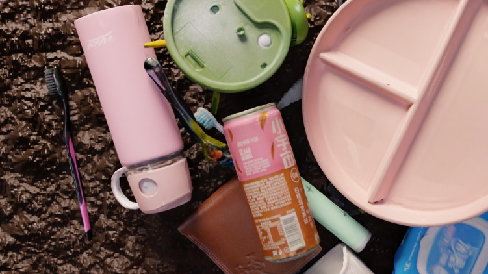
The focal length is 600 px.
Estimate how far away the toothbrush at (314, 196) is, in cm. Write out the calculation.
Opposite edges: (197, 108), (366, 245)
Real size across the view ≈ 22.6 cm
Size in the image = sqrt((366 - 197)^2 + (245 - 108)^2) = 218 px
Distance = focal length * real size / size in the image = 600 * 22.6 / 218 = 62.2 cm
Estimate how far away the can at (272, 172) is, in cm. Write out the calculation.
Opposite edges: (246, 109), (294, 259)
Real size across the view ≈ 15.2 cm
Size in the image = sqrt((294 - 246)^2 + (259 - 109)^2) = 157 px
Distance = focal length * real size / size in the image = 600 * 15.2 / 157 = 58.1 cm
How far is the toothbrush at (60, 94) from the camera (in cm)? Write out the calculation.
Opposite edges: (49, 66), (91, 234)
Real size across the view ≈ 18.2 cm
Size in the image = sqrt((91 - 49)^2 + (234 - 66)^2) = 173 px
Distance = focal length * real size / size in the image = 600 * 18.2 / 173 = 63.1 cm
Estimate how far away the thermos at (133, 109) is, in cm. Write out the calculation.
Opposite edges: (112, 8), (158, 213)
Real size across the view ≈ 20.9 cm
Size in the image = sqrt((158 - 112)^2 + (213 - 8)^2) = 210 px
Distance = focal length * real size / size in the image = 600 * 20.9 / 210 = 59.7 cm
